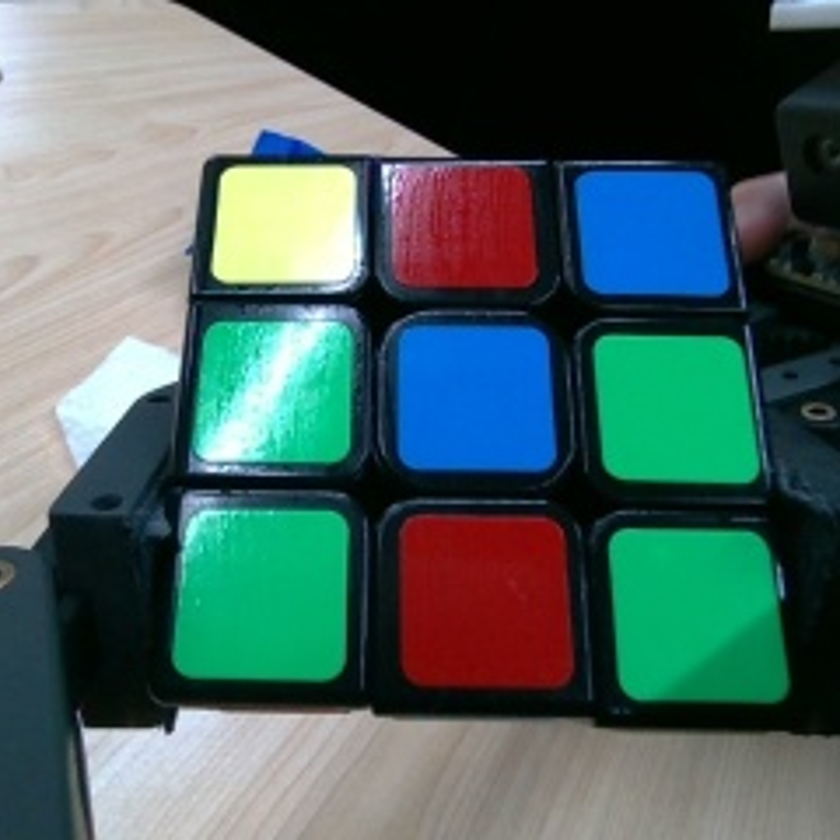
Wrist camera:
Operator: In the real world, how wide is the cube? Reply in plain English.
Robot: 6.1 cm, roughly.
Operator: What distance separates the cube from the camera? Reply in plain English.
Robot: The depth is 7.9 cm.
